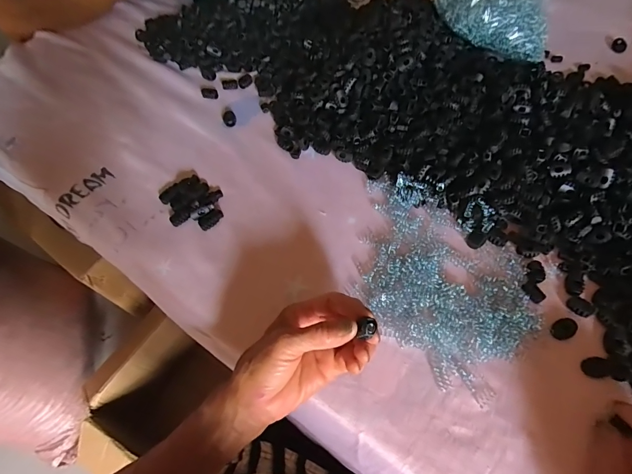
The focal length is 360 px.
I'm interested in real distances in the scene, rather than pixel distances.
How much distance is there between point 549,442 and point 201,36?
2.208 ft

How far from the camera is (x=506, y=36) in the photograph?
1.644ft

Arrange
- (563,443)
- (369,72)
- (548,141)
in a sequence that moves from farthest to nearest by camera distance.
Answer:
(369,72) → (548,141) → (563,443)

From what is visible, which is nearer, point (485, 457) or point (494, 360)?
point (485, 457)

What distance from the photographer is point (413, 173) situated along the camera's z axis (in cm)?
41.8

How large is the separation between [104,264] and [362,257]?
52.7cm

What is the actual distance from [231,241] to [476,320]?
261mm

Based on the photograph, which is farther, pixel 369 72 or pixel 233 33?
pixel 233 33

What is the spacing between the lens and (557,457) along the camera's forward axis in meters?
0.280

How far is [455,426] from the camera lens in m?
0.299

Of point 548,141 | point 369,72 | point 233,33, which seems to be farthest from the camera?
point 233,33

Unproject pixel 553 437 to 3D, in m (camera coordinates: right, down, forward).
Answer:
(0.195, 0.163, 0.288)

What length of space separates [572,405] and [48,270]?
84.6 centimetres

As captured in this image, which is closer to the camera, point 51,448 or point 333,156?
point 333,156

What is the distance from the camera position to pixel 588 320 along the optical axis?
1.092 feet

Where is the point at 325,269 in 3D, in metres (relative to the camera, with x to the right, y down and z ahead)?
(0.011, 0.034, 0.379)

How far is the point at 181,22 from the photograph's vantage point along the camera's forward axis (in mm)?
596

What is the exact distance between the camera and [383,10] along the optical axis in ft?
1.621

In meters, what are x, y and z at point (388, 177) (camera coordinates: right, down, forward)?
(0.087, -0.071, 0.425)

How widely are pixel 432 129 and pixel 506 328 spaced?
0.237 m

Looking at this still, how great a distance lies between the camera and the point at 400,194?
411mm

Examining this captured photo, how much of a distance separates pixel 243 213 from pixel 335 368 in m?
0.204

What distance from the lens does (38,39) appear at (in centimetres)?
71.2
